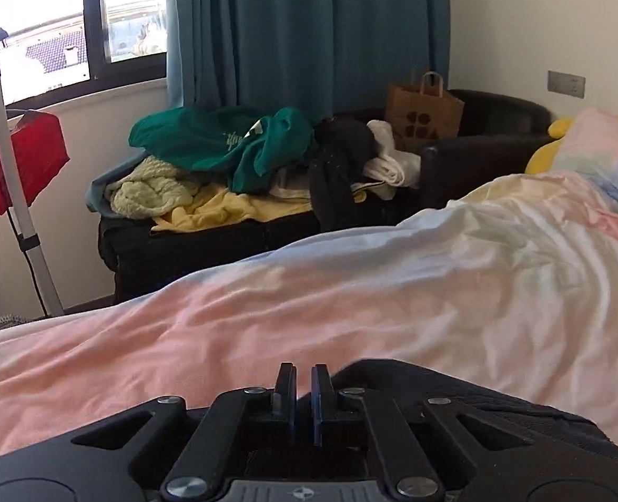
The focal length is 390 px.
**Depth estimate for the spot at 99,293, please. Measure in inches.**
Estimated at 57.6 inches.

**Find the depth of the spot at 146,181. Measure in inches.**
Roughly 44.1 inches.

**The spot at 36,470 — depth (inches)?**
About 2.1 inches from the camera.

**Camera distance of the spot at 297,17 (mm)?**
Approximately 1363 millimetres.

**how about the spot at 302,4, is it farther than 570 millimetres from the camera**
Yes.

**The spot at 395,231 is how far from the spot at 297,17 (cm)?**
My estimate is 131.0 centimetres.

